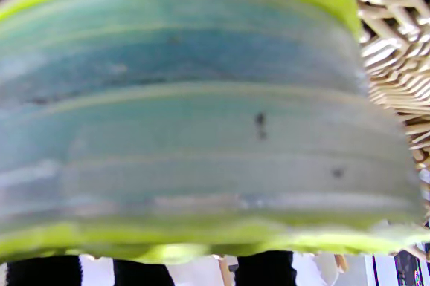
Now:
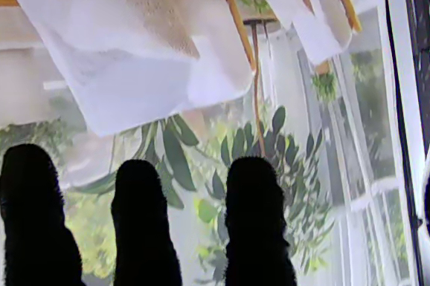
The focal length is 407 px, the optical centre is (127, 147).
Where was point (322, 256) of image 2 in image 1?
out of view
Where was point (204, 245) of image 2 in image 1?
out of view
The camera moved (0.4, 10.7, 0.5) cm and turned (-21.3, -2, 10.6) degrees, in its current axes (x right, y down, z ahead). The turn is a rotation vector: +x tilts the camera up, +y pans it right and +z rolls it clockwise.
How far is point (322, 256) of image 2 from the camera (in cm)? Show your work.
Match in image 1: out of view, so can't triangulate
Depth ≈ 82.1 cm
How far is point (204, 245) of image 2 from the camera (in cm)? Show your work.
Match in image 1: out of view, so can't triangulate
Depth ≈ 57.8 cm
